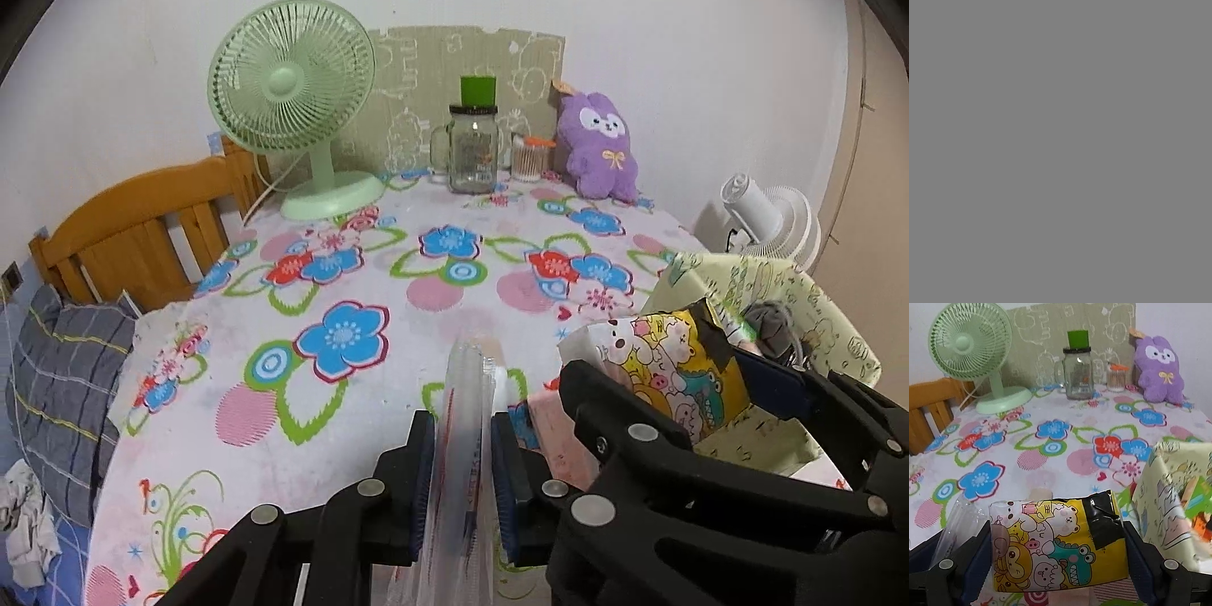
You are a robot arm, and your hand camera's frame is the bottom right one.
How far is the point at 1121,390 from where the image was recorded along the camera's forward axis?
1.801 feet

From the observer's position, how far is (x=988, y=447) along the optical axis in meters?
0.381

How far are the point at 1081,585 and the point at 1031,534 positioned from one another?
0.122 ft

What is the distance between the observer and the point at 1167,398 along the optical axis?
46.7cm

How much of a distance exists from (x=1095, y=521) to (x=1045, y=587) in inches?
1.70

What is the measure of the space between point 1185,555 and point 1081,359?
1.516ft

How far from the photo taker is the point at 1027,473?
307mm

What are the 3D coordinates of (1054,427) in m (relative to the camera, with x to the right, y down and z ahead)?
(-0.013, -0.056, 0.411)

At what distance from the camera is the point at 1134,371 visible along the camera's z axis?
1.885 feet

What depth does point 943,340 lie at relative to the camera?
0.348 meters

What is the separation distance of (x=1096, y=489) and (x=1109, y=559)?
0.180 meters

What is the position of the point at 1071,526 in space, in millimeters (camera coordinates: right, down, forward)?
(6, 37, 99)

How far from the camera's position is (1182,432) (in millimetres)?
361

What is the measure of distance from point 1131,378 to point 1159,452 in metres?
0.510

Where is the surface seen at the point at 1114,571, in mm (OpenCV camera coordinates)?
(27, 58, 85)

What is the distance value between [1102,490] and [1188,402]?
430 mm

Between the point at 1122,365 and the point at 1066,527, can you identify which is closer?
the point at 1066,527

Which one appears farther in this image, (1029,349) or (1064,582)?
(1029,349)

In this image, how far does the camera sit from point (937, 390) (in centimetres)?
62.5

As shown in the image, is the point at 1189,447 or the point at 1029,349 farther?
the point at 1029,349

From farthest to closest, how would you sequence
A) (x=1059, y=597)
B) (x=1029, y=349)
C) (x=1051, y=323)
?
(x=1029, y=349), (x=1051, y=323), (x=1059, y=597)

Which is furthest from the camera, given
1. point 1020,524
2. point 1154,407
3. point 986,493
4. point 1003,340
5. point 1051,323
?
point 1051,323

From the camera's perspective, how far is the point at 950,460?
0.361 meters
